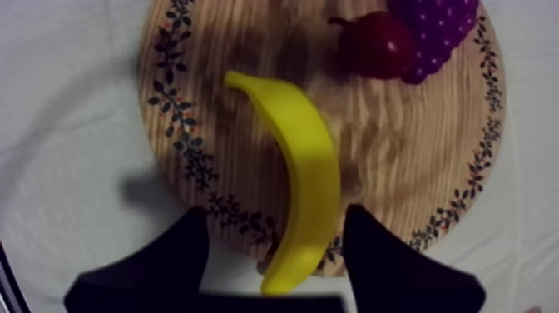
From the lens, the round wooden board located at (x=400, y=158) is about 0.23 m away.
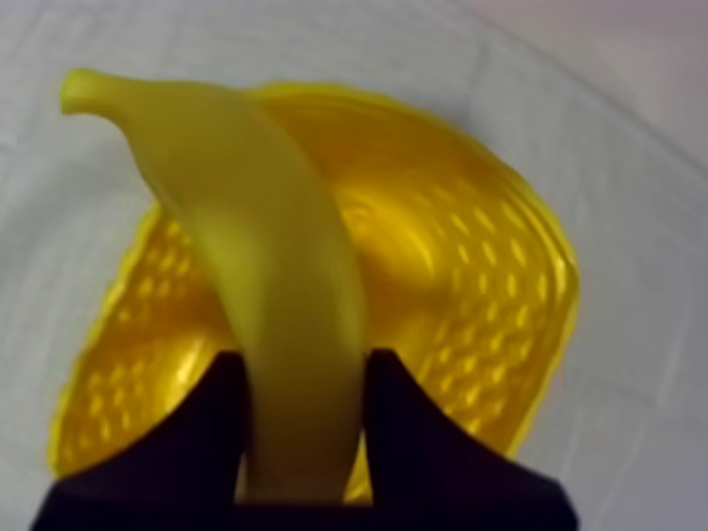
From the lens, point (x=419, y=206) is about 0.29 m away.
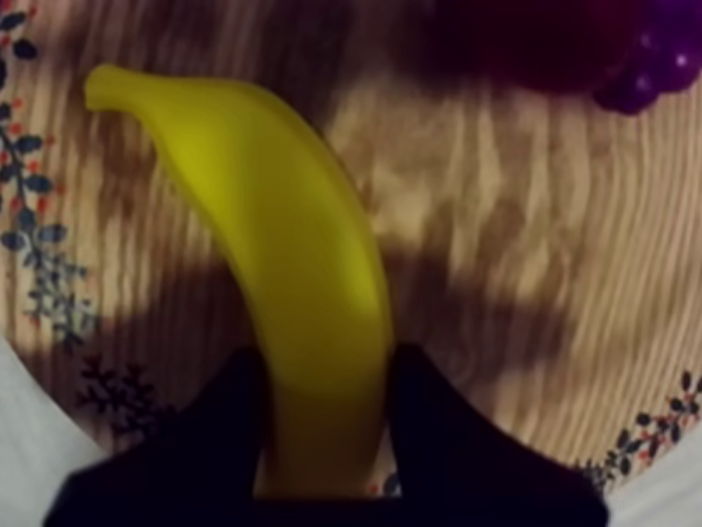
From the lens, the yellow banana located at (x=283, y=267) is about 0.11 m away.
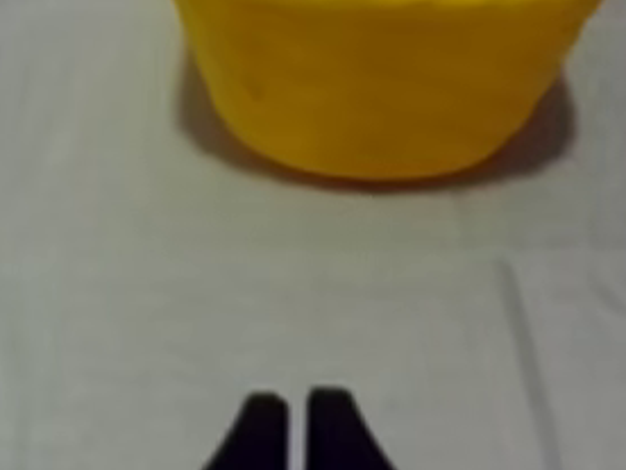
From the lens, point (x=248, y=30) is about 0.30 m away.
